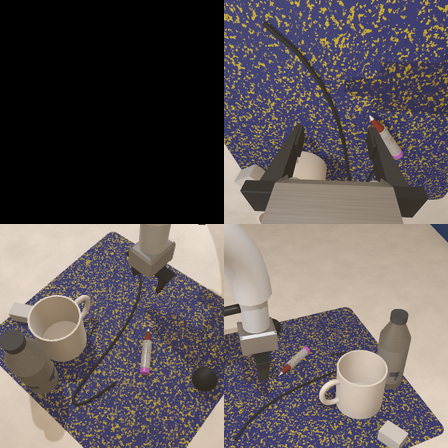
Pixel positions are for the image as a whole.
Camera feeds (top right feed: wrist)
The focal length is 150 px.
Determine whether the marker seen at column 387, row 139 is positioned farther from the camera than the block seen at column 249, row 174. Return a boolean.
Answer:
false
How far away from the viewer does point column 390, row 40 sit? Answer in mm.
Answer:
154 millimeters
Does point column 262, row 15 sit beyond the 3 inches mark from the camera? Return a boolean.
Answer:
true
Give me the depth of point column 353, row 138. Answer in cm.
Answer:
23.4 centimeters
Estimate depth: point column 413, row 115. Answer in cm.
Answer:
20.6 centimeters
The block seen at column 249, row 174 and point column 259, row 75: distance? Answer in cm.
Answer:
18.5 centimeters
